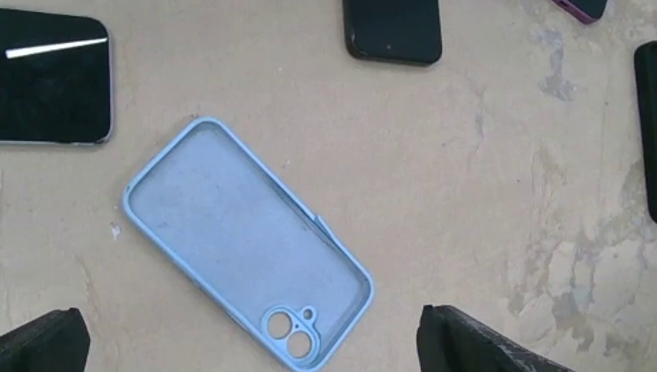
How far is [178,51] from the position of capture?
33.1cm

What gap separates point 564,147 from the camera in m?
0.451

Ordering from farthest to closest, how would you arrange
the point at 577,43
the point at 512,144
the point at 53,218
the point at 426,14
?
the point at 577,43, the point at 512,144, the point at 426,14, the point at 53,218

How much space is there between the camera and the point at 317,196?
356mm

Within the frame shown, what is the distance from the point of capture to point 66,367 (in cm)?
12.8

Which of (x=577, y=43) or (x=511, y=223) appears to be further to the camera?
(x=577, y=43)

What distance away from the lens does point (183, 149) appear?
1.052 feet

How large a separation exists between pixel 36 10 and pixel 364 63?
7.76 inches

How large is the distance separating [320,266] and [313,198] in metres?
0.042

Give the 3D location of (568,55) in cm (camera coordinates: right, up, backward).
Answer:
(18.4, 10.0, -46.6)

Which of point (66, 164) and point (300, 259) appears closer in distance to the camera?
point (66, 164)

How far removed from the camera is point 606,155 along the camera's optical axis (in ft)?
1.537

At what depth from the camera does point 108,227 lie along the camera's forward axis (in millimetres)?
300

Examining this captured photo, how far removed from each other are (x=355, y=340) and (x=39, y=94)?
0.227 m

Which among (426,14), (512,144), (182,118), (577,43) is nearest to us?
(182,118)

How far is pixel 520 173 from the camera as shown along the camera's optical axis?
16.85 inches

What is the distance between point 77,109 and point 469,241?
262mm

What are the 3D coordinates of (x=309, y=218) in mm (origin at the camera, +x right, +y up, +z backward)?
(-12, -19, -342)

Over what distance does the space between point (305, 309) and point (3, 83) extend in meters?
0.203

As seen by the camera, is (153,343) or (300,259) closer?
(153,343)

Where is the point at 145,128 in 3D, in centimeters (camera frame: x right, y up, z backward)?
(-10.2, 3.2, -31.6)

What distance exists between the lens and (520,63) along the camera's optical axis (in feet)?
1.454

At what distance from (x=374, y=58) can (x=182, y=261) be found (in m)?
0.179
